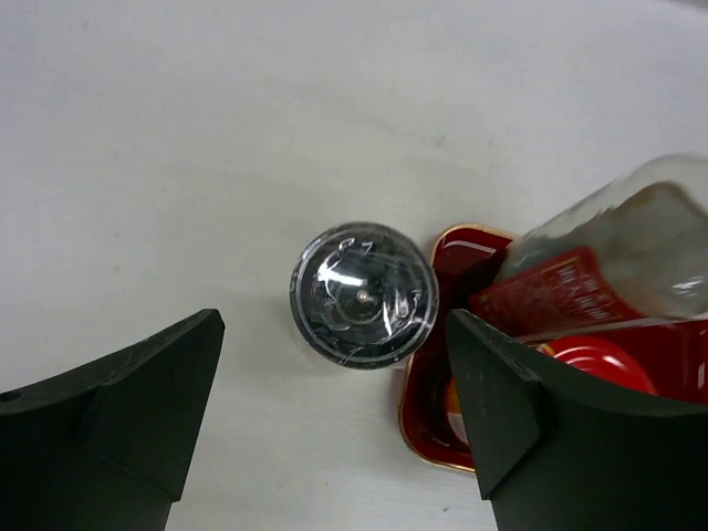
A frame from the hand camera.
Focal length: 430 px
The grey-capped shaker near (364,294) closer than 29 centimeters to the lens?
yes
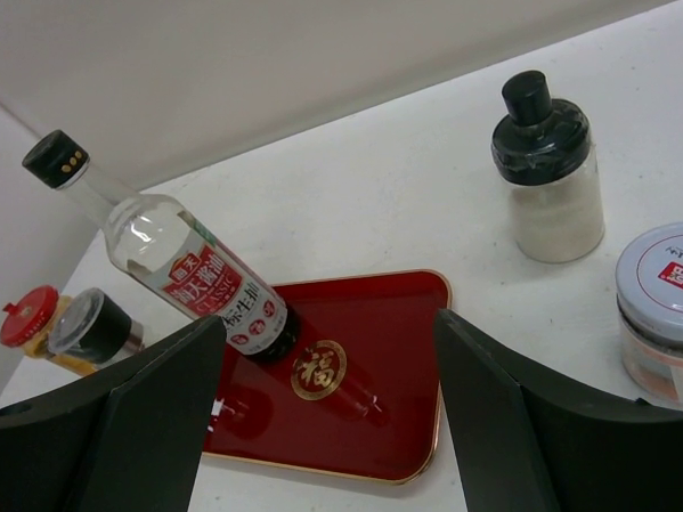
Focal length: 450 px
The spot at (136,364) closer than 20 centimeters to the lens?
yes
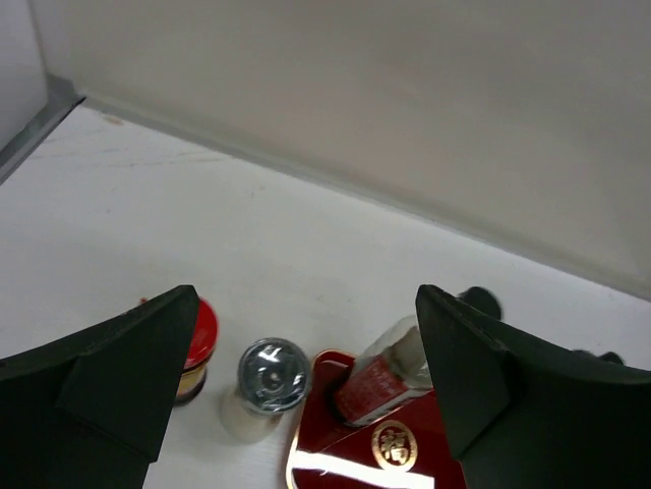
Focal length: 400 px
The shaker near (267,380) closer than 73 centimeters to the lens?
yes
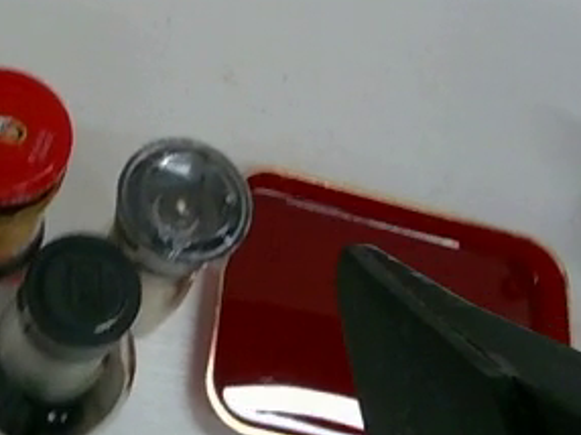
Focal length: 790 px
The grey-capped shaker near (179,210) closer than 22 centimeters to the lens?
no
